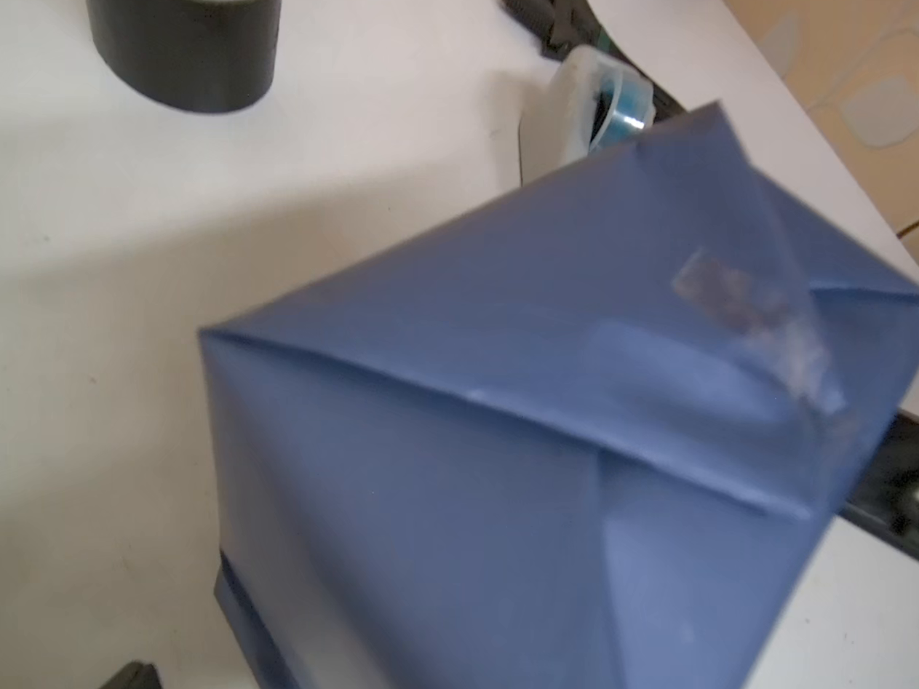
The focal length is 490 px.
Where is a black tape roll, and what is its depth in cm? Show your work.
Location: (189, 48)
Opposite edges: (95, 45), (276, 45)
Size in pixels = 276 - 95 = 181 px
Actual size ~ 8.1 cm
Depth = focal length * actual size / size in pixels = 490 * 8.1 / 181 = 21.9 cm
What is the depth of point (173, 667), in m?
0.159
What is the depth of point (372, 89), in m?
0.280
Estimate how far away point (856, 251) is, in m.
0.102
